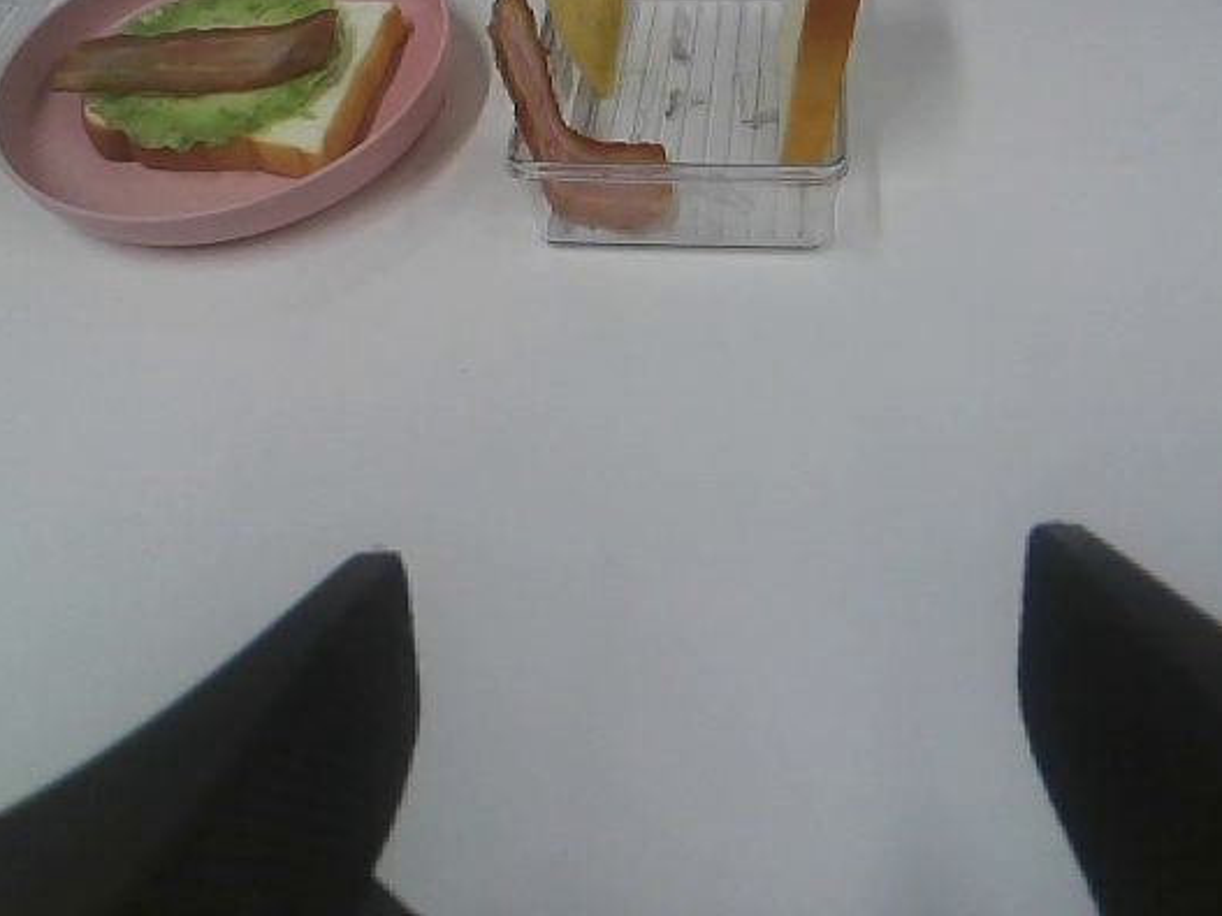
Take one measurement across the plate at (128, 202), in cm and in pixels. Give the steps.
Real size ≈ 19.8 cm
Edge pixels: (6, 161), (448, 13)
Size in pixels = √((448 − 6)² + (161 − 13)²) = 466 px
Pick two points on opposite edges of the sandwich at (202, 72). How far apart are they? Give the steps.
Real size ≈ 14.2 cm
Edge pixels: (59, 65), (386, 83)
Size in pixels = √((386 − 59)² + (83 − 65)²) = 327 px
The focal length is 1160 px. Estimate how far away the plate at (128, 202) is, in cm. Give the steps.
Depth = focal length × real size / size in pixels = 1160 × 19.8 / 466 = 49.3 cm
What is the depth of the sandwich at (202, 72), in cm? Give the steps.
Depth = focal length × real size / size in pixels = 1160 × 14.2 / 327 = 50.4 cm
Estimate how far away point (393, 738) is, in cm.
11.0
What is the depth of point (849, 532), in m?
0.389
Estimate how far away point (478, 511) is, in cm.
40.2
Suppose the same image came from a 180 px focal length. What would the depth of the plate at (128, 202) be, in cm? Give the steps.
Depth = focal length × real size / size in pixels = 180 × 19.8 / 466 = 7.6 cm
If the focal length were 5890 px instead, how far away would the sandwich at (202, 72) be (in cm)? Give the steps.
Depth = focal length × real size / size in pixels = 5890 × 14.2 / 327 = 255.8 cm
